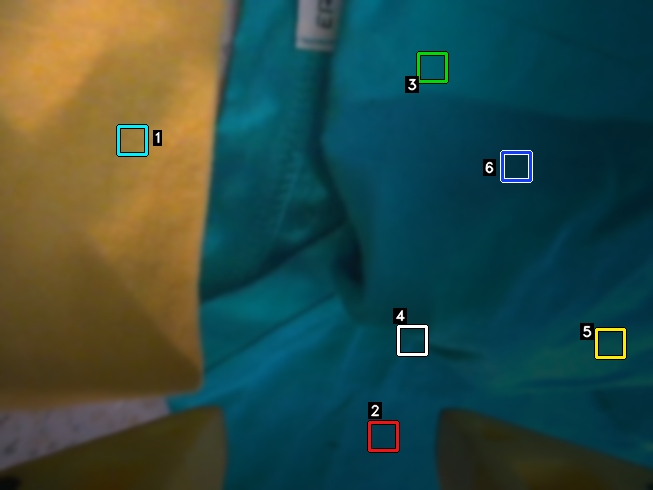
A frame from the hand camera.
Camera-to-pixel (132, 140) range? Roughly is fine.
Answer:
72 mm
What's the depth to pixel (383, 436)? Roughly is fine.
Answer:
143 mm
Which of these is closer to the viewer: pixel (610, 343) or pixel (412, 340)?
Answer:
Pixel (610, 343)
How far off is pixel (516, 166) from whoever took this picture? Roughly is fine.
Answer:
108 mm
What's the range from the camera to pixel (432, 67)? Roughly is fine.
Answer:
118 mm
